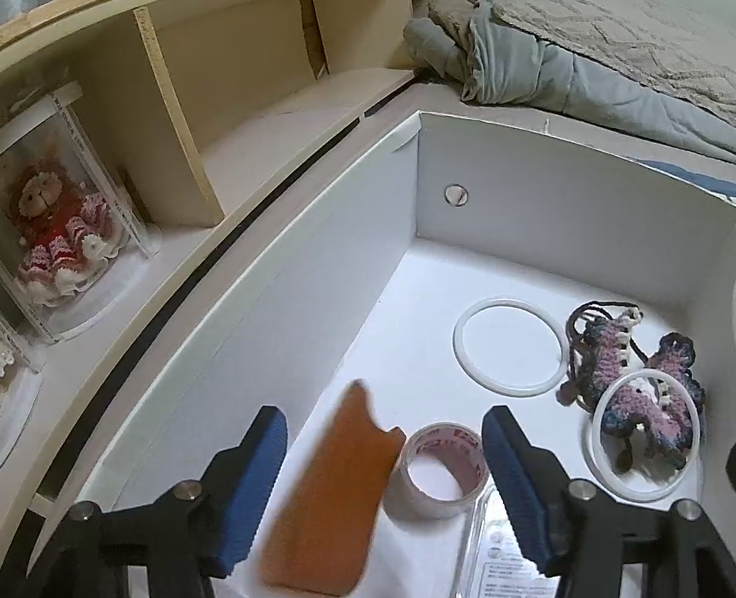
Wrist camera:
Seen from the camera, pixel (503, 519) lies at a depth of 16.1 cm.
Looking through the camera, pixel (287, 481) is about 18.1 cm away.
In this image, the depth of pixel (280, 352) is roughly 16.4 cm.
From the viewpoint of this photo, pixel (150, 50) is 24.4 cm away.
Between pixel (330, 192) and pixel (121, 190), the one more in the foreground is pixel (330, 192).
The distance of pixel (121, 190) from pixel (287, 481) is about 34.3 cm.
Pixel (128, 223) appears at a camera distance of 32.9 cm.
